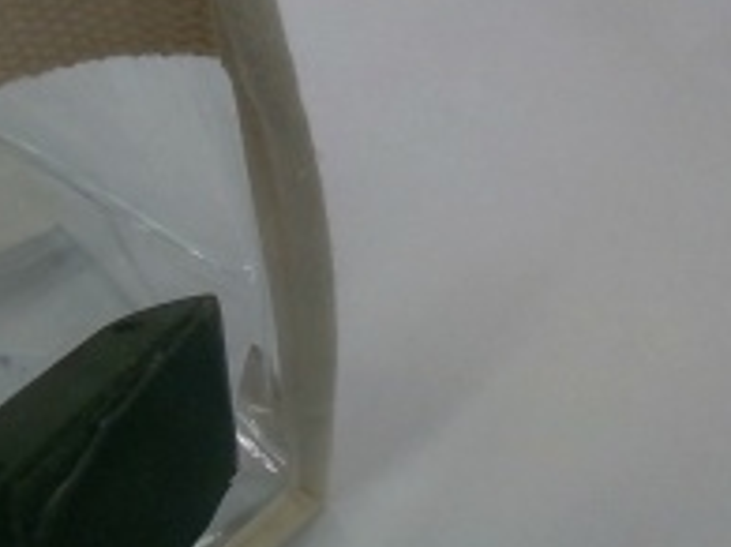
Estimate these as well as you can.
When the surface at x=541, y=417 and the surface at x=620, y=196 are compared by camera distance, the farther is the surface at x=620, y=196.
The distance from the camera to the surface at x=16, y=129 is 27.8 cm.
The distance separating the surface at x=620, y=196 and the surface at x=16, y=129 is roughly 21.7 cm.
Measured in 3D, the distance from the surface at x=541, y=417 to the surface at x=541, y=376 is 1.5 cm.
